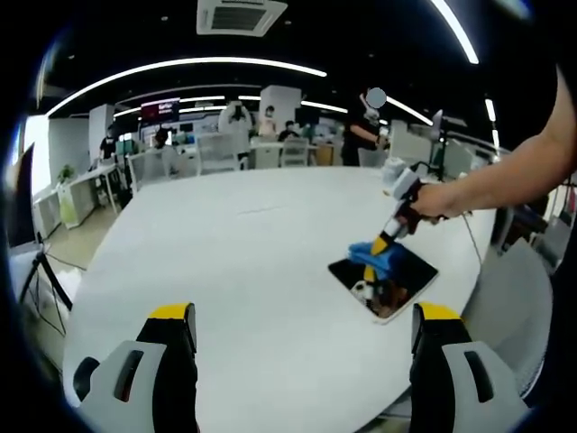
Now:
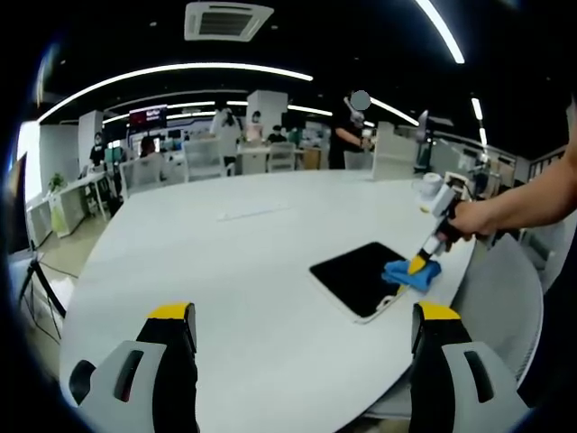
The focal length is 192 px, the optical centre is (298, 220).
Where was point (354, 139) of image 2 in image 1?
[370, 136]
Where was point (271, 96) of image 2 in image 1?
[285, 92]
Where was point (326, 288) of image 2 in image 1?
[345, 287]
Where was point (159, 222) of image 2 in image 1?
[171, 215]
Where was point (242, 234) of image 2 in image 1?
[257, 229]
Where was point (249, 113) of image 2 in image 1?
[262, 108]
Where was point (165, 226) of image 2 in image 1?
[177, 219]
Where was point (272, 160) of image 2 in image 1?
[285, 155]
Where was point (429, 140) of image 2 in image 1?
[442, 139]
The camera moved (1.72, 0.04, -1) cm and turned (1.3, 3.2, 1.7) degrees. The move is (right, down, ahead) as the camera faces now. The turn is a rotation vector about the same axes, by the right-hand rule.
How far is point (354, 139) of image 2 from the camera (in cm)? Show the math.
Same point in image 1: (370, 136)
Lens distortion: too large to triangulate
Estimated depth: about 155.8 cm
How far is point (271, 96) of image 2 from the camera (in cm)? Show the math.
Same point in image 1: (285, 92)
Lens distortion: too large to triangulate
Estimated depth: about 484.8 cm
